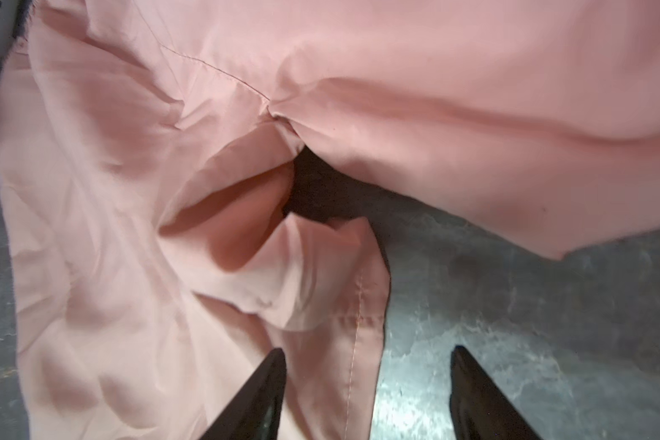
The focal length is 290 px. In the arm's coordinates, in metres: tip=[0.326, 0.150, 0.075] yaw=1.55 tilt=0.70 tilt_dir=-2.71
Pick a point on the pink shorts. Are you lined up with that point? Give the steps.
Pink shorts: pixel (401, 45)
Going straight down, the gripper lands at: (400, 322)
Offset right in the picture ≈ 0.007 m
Offset up in the picture ≈ 0.143 m
Picture right, in the arm's axes = (cos(yaw), sin(yaw)) = (cos(1.55), sin(1.55)) = (0.021, 1.000)
Picture up, in the arm's axes = (-sin(yaw), cos(yaw)) = (-1.000, 0.021)
Move = offset right × picture right + offset up × picture up = 0.007 × (0.021, 1.000) + 0.143 × (-1.000, 0.021) = (-0.143, 0.010) m
Goal = tip + move = (0.326, 0.150) + (-0.143, 0.010) = (0.183, 0.160) m
Distance to move = √((-0.143)² + 0.010²) = 0.143 m
Lined up (within 0.02 m)? 0.143 ≥ 0.02, so no
